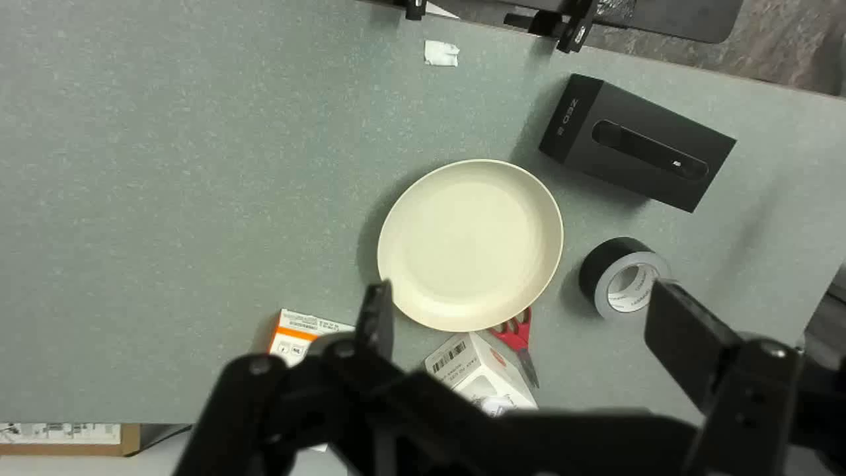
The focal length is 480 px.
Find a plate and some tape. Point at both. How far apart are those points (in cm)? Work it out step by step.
Plate: pixel (471, 237), depth ≈ 67.0 cm
Tape: pixel (621, 270), depth ≈ 67.7 cm
Gap across the image ≈ 21.5 cm
Depth gap = 67.7 - 67.0 = 0.7 cm
Straight-line distance = √(gap across the image² + depth gap²) = √(21.5² + 0.7²) = 21.5 cm
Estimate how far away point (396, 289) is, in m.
0.666
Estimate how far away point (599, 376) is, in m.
0.832
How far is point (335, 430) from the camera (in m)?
0.117
